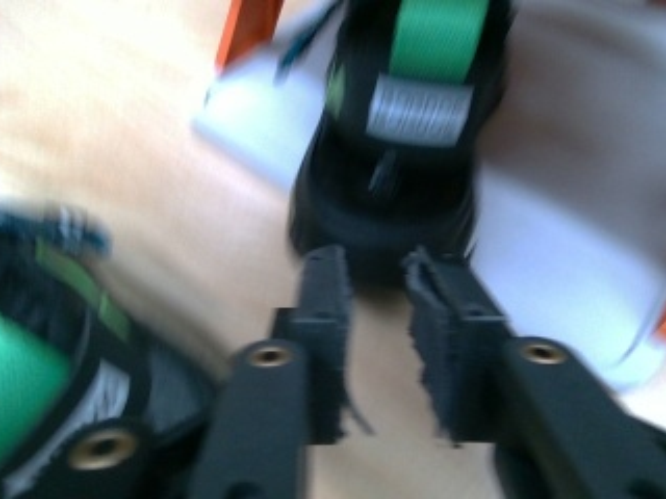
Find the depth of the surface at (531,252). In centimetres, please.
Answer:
about 18.4 cm
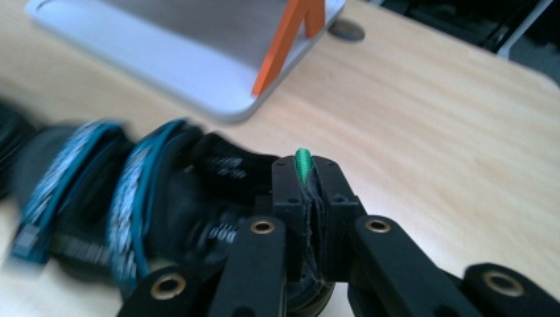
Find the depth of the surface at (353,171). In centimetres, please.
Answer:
about 22.9 cm
